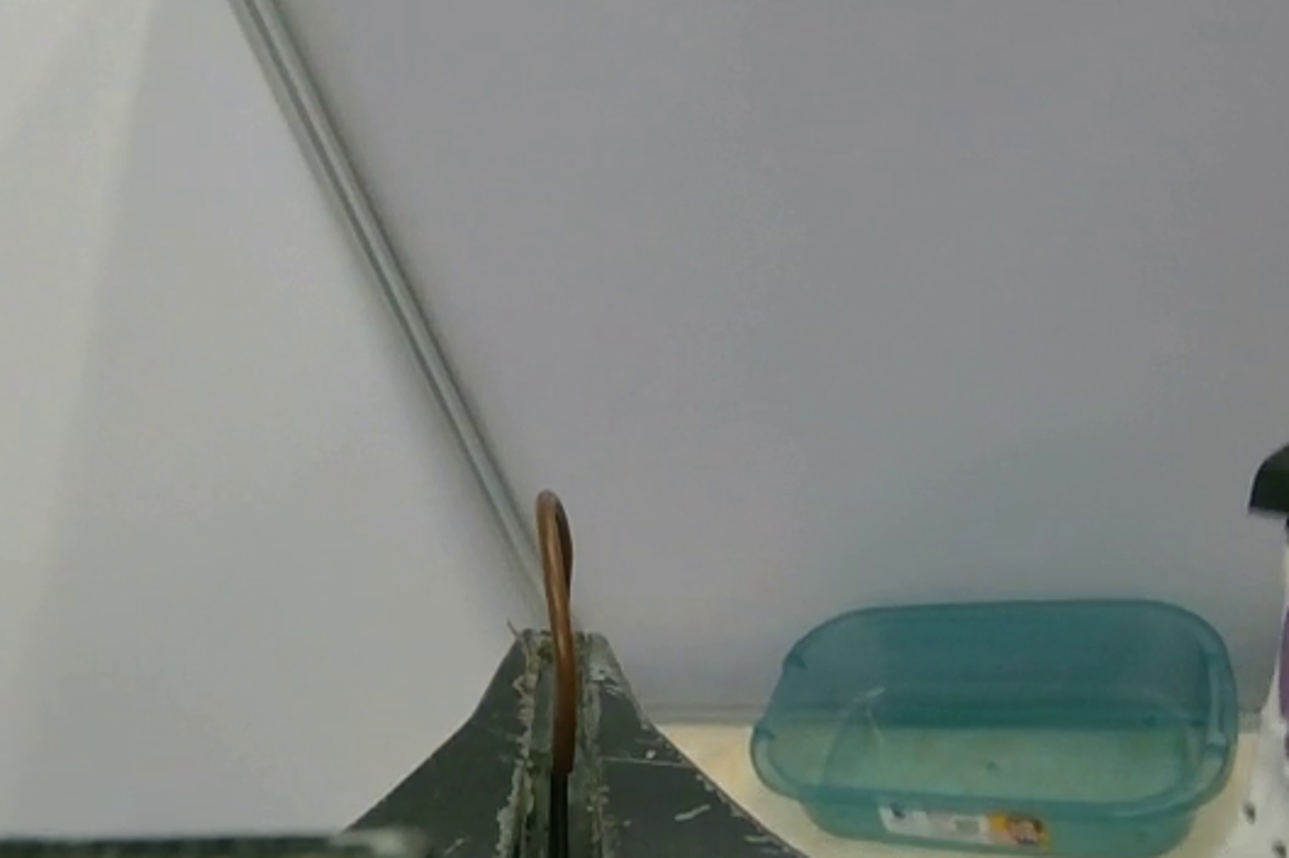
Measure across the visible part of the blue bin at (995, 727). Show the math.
Physical size ≈ 37.2 cm
Edge pixels: (756, 730), (1236, 730)
Size in pixels = 1236 − 756 = 480 px
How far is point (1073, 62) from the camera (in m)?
0.698
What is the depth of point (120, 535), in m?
0.784
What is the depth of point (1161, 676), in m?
0.877
